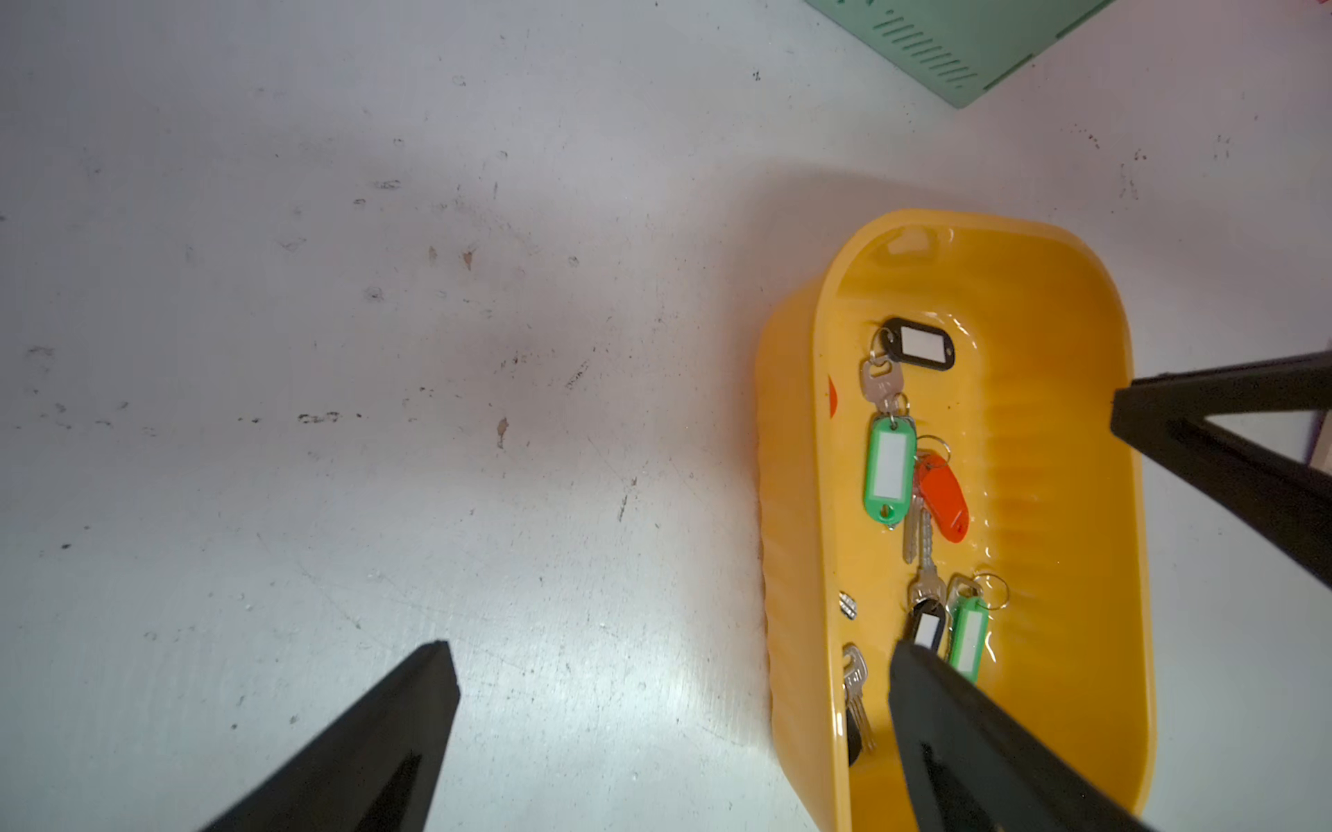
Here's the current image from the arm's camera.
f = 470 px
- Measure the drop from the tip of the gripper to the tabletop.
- 9.8 centimeters
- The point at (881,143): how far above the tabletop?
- 0.0 centimeters
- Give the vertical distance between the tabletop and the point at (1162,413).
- 9.8 centimeters
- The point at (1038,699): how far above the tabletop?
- 2.5 centimeters
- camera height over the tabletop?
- 19.0 centimeters
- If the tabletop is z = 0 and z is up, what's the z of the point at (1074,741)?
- 4.0 centimeters
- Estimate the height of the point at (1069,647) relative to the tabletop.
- 3.7 centimeters
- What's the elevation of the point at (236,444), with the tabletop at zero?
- 0.0 centimeters
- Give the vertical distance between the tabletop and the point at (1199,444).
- 10.4 centimeters
